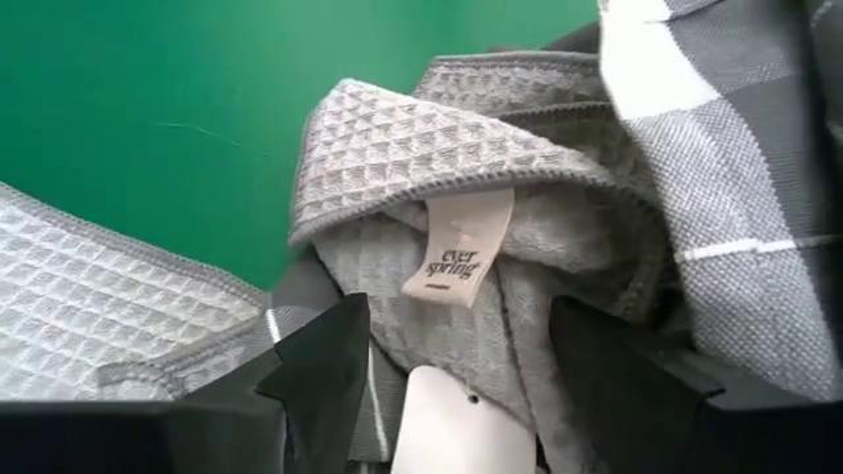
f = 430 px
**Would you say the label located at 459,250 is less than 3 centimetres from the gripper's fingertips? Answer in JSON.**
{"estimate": true}

